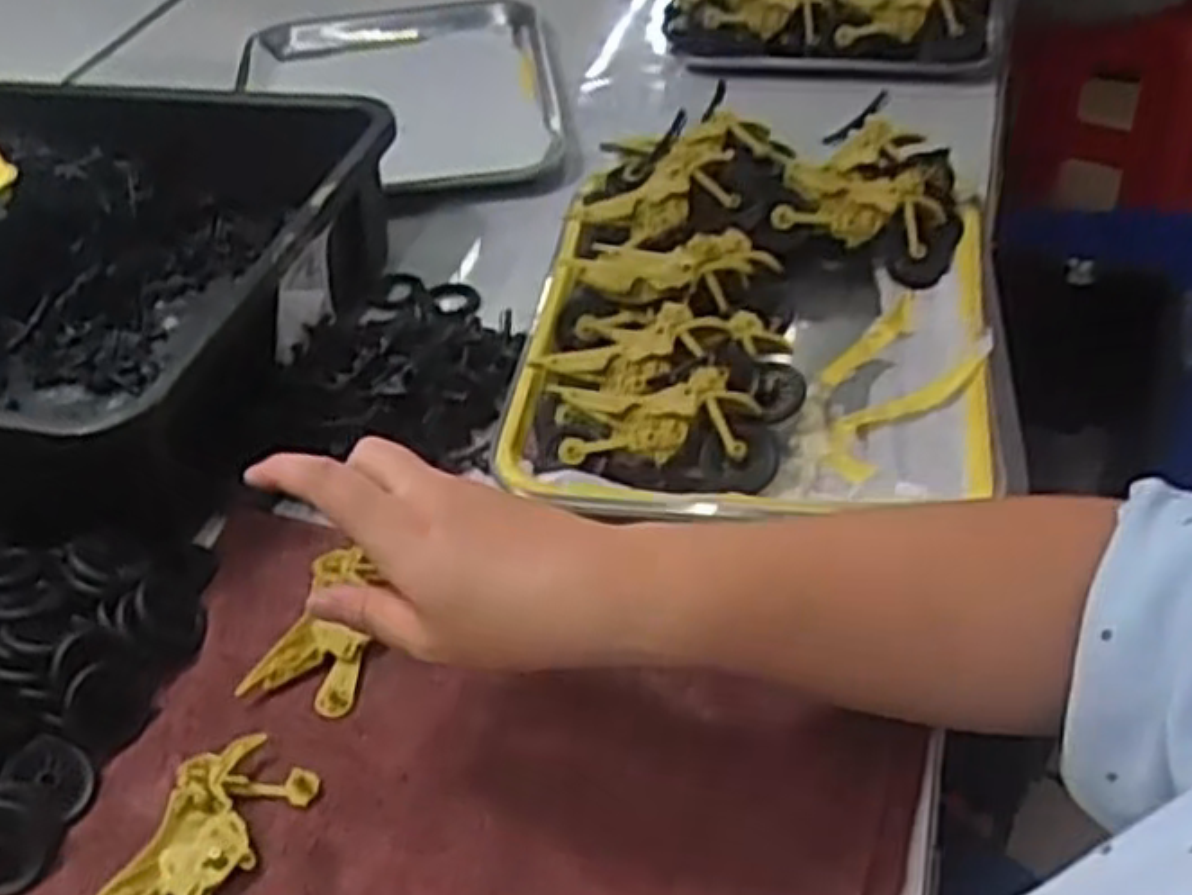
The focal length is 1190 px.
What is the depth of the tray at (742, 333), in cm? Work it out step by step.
Endpoints: (525, 339), (995, 339)
Real size ~ 26.8 cm
Size in pixels = 995 - 525 = 470 px
Distance = focal length * real size / size in pixels = 1190 * 26.8 / 470 = 67.9 cm
